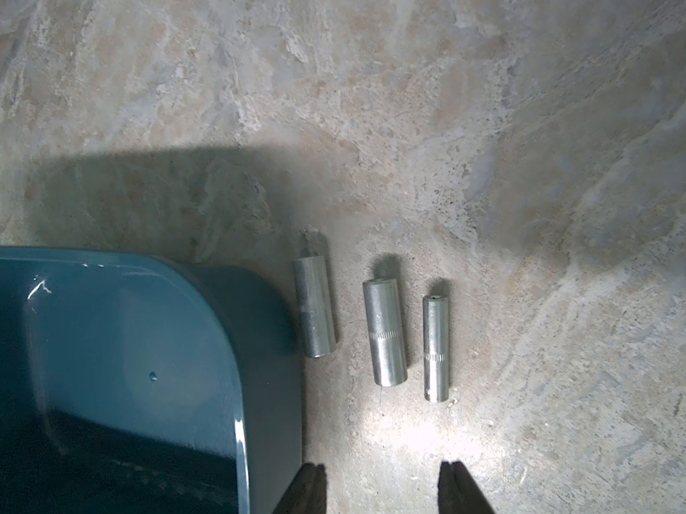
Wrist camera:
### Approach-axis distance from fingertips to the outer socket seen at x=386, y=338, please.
Around 72 millimeters forward.

